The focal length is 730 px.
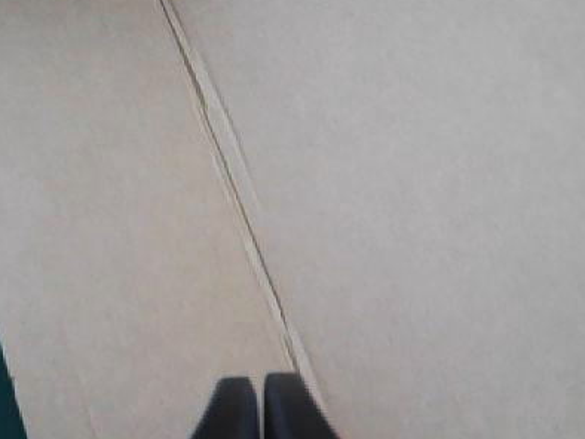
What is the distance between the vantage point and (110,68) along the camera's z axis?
28.1cm

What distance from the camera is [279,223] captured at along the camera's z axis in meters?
0.281

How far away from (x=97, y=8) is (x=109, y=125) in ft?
0.159

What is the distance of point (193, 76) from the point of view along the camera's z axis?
29.1 cm

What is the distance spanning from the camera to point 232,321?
26.4cm

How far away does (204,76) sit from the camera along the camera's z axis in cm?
29.1

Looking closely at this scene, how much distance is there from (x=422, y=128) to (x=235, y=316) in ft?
0.336

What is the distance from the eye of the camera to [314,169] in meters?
0.285

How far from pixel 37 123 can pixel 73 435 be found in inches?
4.55

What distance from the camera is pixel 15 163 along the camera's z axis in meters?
0.269

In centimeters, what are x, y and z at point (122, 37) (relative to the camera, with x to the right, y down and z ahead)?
(-6.6, -7.1, 28.4)

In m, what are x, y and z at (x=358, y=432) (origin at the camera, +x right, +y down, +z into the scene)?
(0.024, 0.078, 0.267)

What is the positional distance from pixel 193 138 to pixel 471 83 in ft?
0.358

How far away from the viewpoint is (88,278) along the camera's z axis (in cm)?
26.2

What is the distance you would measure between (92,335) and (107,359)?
0.033ft

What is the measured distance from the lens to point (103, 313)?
259mm

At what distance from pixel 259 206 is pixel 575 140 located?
4.78 inches

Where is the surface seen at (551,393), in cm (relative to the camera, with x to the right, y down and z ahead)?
(9.3, 6.3, 27.0)
